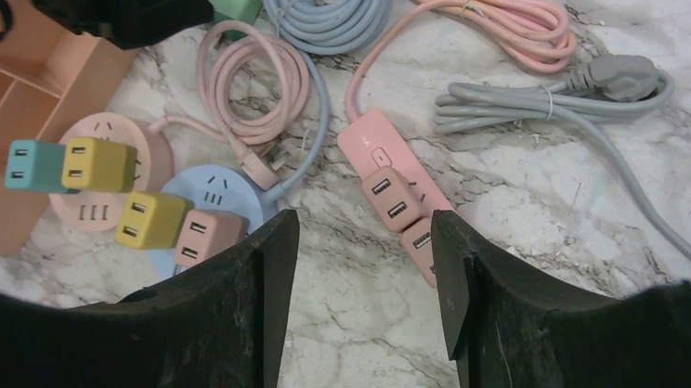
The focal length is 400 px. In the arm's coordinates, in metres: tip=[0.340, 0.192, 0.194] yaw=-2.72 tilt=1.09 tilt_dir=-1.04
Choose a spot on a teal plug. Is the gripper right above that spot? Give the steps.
Teal plug: pixel (35, 161)
Where the gripper would land: (405, 230)
Offset right in the picture ~ -0.290 m
Offset up in the picture ~ 0.057 m
Picture right, in the arm's axes = (cos(yaw), sin(yaw)) = (cos(-2.72), sin(-2.72)) = (-0.912, -0.409)
Picture up, in the arm's axes = (-sin(yaw), cos(yaw)) = (0.409, -0.912)
Move = offset right * picture right + offset up * picture up = -0.290 * (-0.912, -0.409) + 0.057 * (0.409, -0.912) = (0.288, 0.067) m
Target = tip + move = (0.340, 0.192) + (0.288, 0.067) = (0.628, 0.259) m
Distance to move = sqrt(0.288**2 + 0.067**2) = 0.296 m
Lined up (within 0.02 m)? 0.296 >= 0.02, so no
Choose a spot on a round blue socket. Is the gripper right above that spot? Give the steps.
Round blue socket: pixel (218, 188)
Where the gripper would land: (405, 230)
Offset right in the picture ~ -0.159 m
Offset up in the picture ~ 0.037 m
Picture right, in the arm's axes = (cos(yaw), sin(yaw)) = (cos(-2.72), sin(-2.72)) = (-0.912, -0.409)
Picture up, in the arm's axes = (-sin(yaw), cos(yaw)) = (0.409, -0.912)
Move = offset right * picture right + offset up * picture up = -0.159 * (-0.912, -0.409) + 0.037 * (0.409, -0.912) = (0.160, 0.031) m
Target = tip + move = (0.340, 0.192) + (0.160, 0.031) = (0.500, 0.223) m
Distance to move = sqrt(0.160**2 + 0.031**2) = 0.163 m
Lined up (within 0.02 m)? 0.163 >= 0.02, so no
